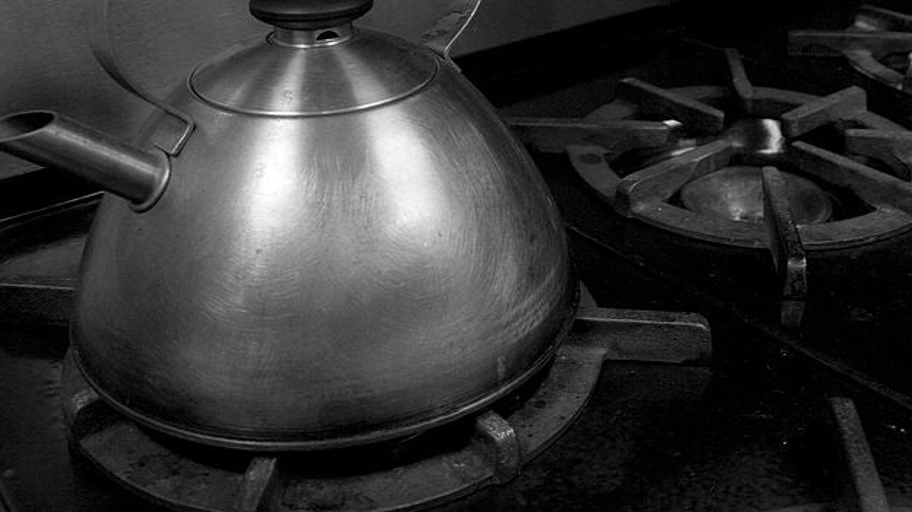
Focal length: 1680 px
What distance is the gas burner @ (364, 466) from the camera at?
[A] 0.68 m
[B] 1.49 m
A
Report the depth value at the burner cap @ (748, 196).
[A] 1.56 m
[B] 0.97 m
B
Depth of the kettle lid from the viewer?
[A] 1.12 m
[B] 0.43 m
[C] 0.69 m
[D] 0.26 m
C
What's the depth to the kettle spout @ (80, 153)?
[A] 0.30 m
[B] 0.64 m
B
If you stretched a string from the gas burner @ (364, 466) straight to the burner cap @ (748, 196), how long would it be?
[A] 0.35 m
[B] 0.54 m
A
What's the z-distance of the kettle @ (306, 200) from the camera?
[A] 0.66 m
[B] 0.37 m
A
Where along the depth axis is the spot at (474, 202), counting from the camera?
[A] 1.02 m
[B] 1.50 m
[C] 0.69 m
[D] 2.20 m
C
